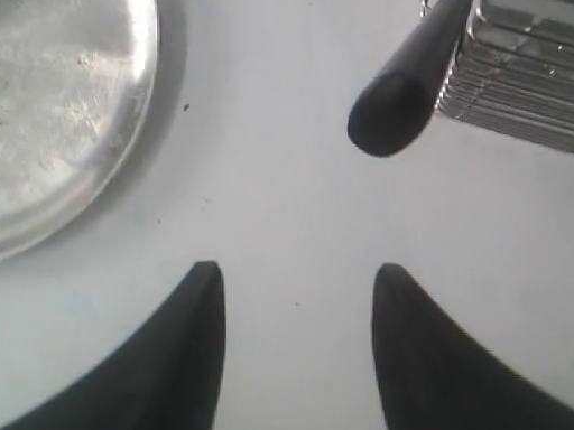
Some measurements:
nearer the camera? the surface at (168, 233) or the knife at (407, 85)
the knife at (407, 85)
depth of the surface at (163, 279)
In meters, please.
around 0.330 meters
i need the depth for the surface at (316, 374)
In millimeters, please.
around 316 millimeters
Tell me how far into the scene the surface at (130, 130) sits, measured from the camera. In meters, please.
around 0.334 meters
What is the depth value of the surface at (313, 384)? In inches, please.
around 12.4 inches
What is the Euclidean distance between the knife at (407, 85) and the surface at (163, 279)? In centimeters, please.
around 24.4 centimeters
